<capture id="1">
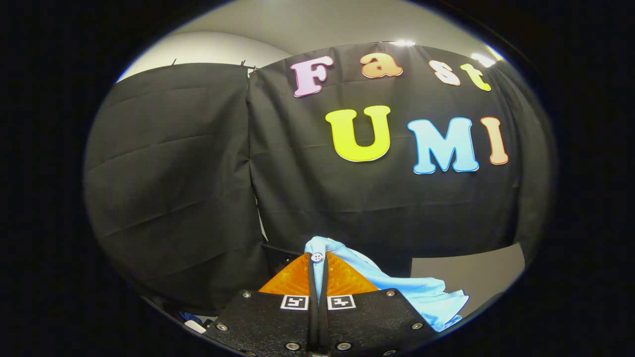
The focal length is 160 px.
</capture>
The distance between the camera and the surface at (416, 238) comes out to 0.742 m.
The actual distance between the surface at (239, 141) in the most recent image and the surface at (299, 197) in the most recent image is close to 0.510 m.
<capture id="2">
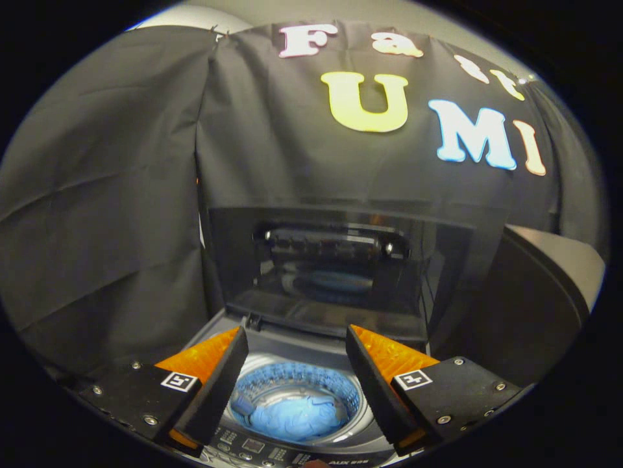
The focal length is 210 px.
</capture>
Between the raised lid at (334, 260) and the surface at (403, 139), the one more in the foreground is the raised lid at (334, 260).
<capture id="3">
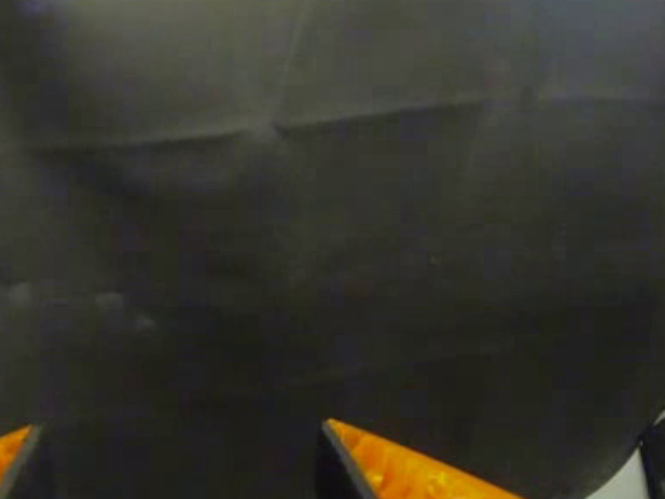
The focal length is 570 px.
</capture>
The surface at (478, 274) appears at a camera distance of 0.692 m.
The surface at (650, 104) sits 0.616 m from the camera.
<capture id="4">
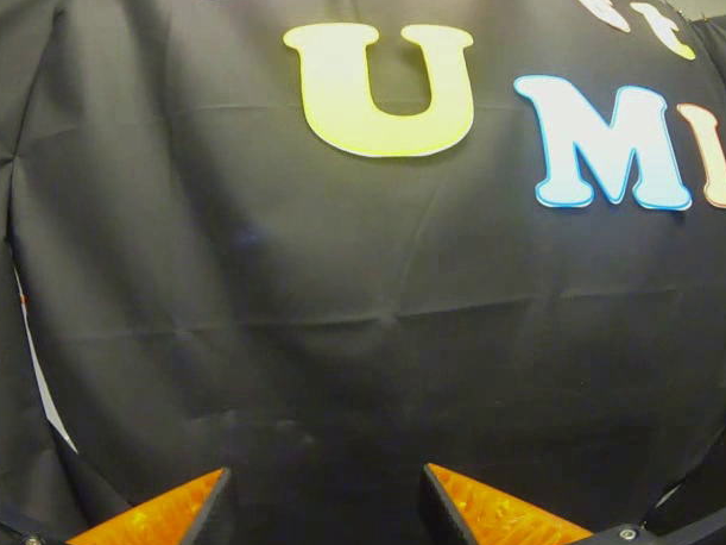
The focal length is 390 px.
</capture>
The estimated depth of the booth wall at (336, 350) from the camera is 0.589 m.
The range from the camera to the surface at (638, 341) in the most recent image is 0.620 m.
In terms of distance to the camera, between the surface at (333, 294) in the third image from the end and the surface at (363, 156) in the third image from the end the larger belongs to the surface at (363, 156) in the third image from the end.
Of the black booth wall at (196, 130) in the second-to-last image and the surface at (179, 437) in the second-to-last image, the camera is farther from the surface at (179, 437) in the second-to-last image.
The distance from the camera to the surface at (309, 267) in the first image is 0.108 m.
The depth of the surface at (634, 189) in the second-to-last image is 0.676 m.
